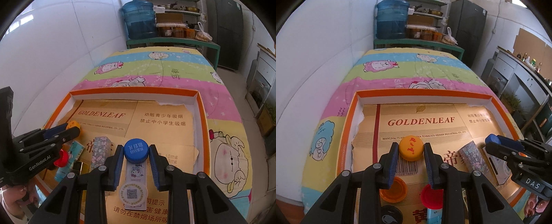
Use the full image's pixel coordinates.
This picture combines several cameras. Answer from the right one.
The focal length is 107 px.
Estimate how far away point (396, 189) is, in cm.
9.3
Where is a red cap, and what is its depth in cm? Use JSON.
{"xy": [432, 195], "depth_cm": 8.1}
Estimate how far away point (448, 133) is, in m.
0.158
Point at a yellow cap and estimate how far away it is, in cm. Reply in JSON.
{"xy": [411, 150], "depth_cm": 11.5}
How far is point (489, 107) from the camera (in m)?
0.215
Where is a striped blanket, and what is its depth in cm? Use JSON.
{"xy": [414, 69], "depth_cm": 30.4}
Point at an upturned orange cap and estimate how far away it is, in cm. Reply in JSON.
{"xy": [395, 191], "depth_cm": 9.2}
